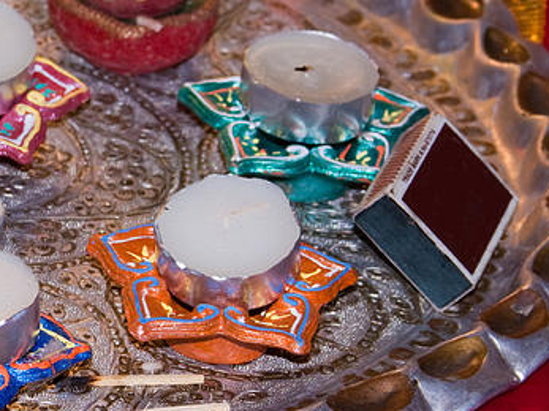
The direct distance between the teal decorated diya holder at [291, 155] and the red decorated candle holder at [208, 320] works out to 0.08 m.
From where the picture was taken, the teal decorated diya holder at [291, 155] is about 0.74 m away.
